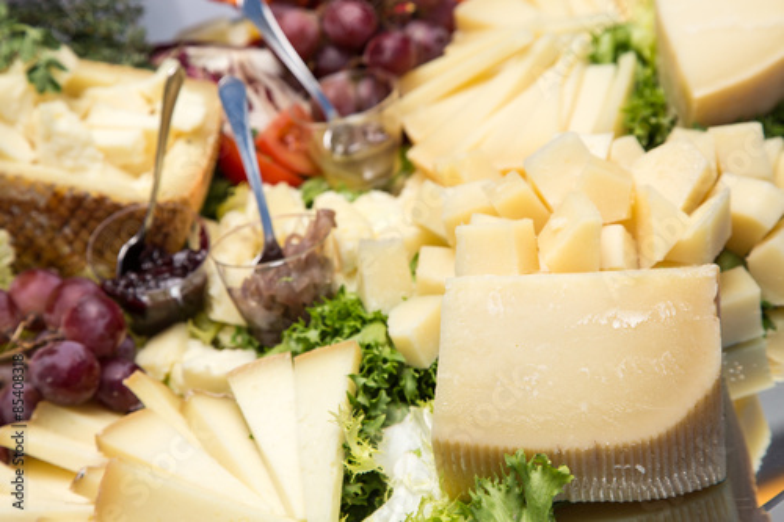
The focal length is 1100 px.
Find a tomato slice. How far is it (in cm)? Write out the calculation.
Pixel: (264, 165)
Opposite edges: (220, 155), (301, 182)
Size in the image = √((301 − 220)² + (182 − 155)²) = 85 px
Physical size ≈ 5.6 cm
Distance from the camera = focal length × physical size ÷ size in the image = 1100 × 5.6 ÷ 85 = 72.5 cm
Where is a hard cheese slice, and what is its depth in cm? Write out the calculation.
Pixel: (584, 378)
Opposite edges: (439, 372), (718, 384)
Size in the image = √((718 − 439)² + (384 − 372)²) = 279 px
Physical size ≈ 12.1 cm
Distance from the camera = focal length × physical size ÷ size in the image = 1100 × 12.1 ÷ 279 = 47.7 cm
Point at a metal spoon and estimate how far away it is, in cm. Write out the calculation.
Pixel: (160, 149)
Opposite edges: (127, 271), (177, 61)
Size in the image = √((177 − 127)² + (271 − 61)²) = 216 px
Physical size ≈ 12.4 cm
Distance from the camera = focal length × physical size ÷ size in the image = 1100 × 12.4 ÷ 216 = 63.1 cm
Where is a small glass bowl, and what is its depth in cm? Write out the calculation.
Pixel: (154, 281)
Opposite edges: (127, 207), (177, 322)
Size in the image = √((177 − 127)² + (322 − 207)²) = 125 px
Physical size ≈ 7.1 cm
Distance from the camera = focal length × physical size ÷ size in the image = 1100 × 7.1 ÷ 125 = 62.5 cm
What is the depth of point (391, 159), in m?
0.695
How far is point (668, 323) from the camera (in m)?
0.473
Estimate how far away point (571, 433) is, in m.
0.466
